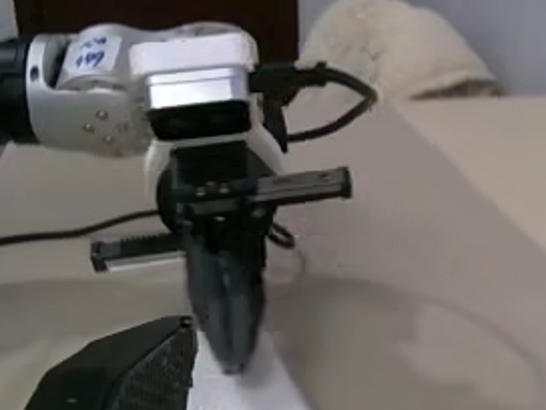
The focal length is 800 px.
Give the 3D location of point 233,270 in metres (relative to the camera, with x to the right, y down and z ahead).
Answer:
(-0.016, 0.028, 0.342)

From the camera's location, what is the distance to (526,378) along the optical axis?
0.36 m

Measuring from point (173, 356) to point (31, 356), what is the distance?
32.7 cm

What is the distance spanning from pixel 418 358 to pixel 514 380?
0.157 ft

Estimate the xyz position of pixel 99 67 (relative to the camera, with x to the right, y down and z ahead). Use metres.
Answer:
(-0.084, -0.067, 0.407)

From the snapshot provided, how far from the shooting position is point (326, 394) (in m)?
0.35

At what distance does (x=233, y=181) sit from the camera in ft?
1.13

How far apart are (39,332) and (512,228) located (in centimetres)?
30.9

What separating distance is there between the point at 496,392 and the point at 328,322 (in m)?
0.10

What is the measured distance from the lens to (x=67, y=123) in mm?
420

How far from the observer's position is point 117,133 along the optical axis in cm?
41.8

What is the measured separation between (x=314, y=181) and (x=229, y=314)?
0.230ft

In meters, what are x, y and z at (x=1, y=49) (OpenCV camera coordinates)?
(-0.136, -0.078, 0.424)

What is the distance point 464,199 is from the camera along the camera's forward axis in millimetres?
582

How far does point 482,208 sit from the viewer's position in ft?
1.85

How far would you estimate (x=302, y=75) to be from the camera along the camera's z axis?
366mm

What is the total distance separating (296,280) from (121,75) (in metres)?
0.15

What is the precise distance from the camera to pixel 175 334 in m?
0.10
